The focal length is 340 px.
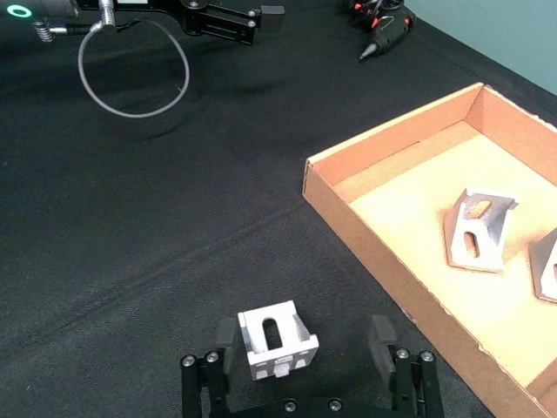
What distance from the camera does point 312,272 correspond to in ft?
0.78

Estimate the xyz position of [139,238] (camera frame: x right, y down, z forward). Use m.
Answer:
(-0.099, 0.020, 0.246)

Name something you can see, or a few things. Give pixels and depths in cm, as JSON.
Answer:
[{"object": "small silver-grey metal angle iron", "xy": [276, 340], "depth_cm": 20.9}]

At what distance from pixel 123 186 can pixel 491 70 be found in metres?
0.42

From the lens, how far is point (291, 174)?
0.29m

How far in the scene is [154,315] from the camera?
0.21 meters

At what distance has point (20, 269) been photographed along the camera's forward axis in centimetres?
22.7

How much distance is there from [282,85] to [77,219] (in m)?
0.24

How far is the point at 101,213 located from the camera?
0.841 feet

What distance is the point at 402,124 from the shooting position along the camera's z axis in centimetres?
28.1

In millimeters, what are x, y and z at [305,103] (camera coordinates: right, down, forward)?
(29, -109, 349)

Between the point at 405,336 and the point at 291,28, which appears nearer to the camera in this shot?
the point at 405,336

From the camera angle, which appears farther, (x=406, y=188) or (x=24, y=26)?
(x=24, y=26)

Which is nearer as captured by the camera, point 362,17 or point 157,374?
point 157,374

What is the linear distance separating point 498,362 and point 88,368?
21.9 cm

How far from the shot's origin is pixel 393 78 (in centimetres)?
38.5

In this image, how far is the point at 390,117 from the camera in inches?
13.51

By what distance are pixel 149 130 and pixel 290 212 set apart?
0.511ft
